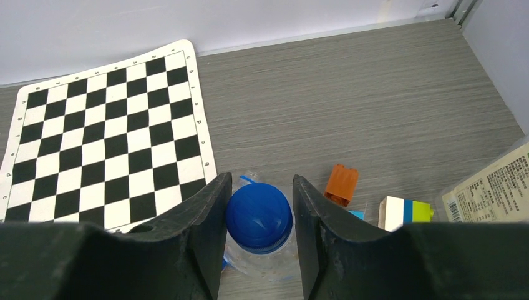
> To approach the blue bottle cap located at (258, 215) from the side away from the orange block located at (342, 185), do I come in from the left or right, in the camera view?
left
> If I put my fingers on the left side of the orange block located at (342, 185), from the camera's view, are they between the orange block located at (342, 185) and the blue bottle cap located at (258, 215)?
yes
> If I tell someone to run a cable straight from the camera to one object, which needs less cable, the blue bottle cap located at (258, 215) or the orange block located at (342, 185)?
the blue bottle cap
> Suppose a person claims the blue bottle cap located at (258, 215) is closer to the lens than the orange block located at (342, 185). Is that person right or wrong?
right
